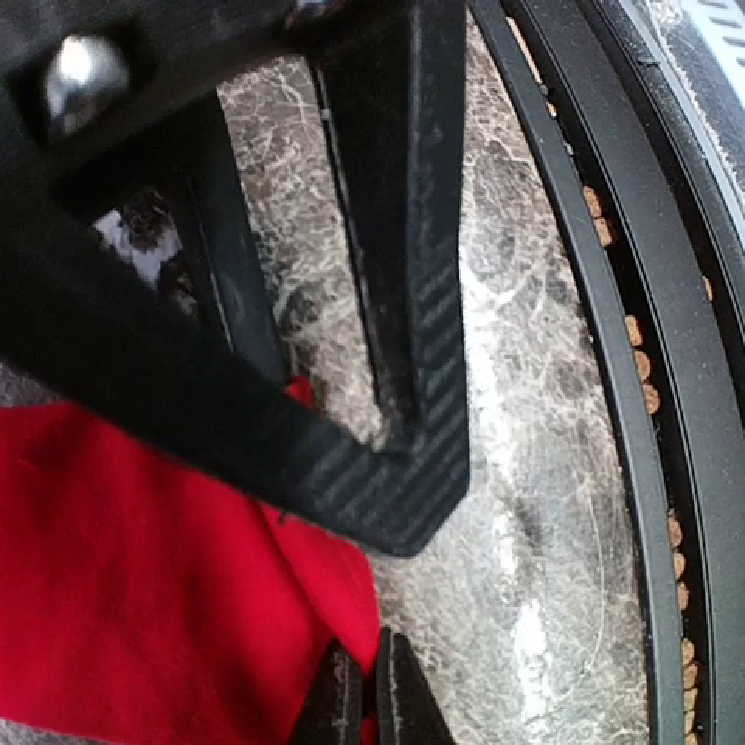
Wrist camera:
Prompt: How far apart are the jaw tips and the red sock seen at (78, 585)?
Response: The gap is 0.063 m.

